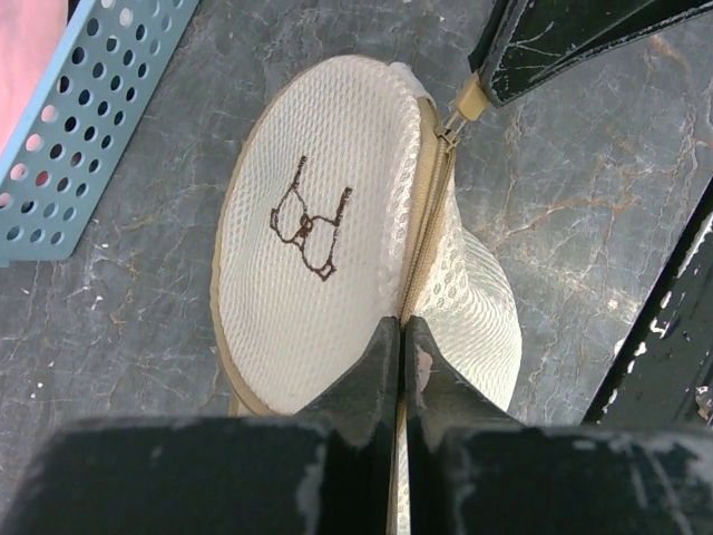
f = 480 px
- What's the camera's distance to the spot at x=185, y=148 (centimetres)? Answer in JSON.
- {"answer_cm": 30.1}
- Please tell me the depth of the spot at x=257, y=186 as seen from the camera. (Unit: centimetres) Answer in JSON.
- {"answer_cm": 23.0}
- What's the 3D distance the spot at x=259, y=107 to the spot at x=257, y=186 (centimetres)? Answer in JSON.
- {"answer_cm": 9.1}
- More than 23cm between the camera and the spot at x=340, y=365? Answer in JSON.
- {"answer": false}
- Tell me how far into the scene the spot at x=673, y=285 sits, measured from the camera. (Unit: centimetres) Answer in JSON.
- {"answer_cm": 27.2}
- Say how far the spot at x=673, y=285 is from the spot at x=7, y=445. (Unit: centimetres) Answer in JSON.
- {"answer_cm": 40.7}
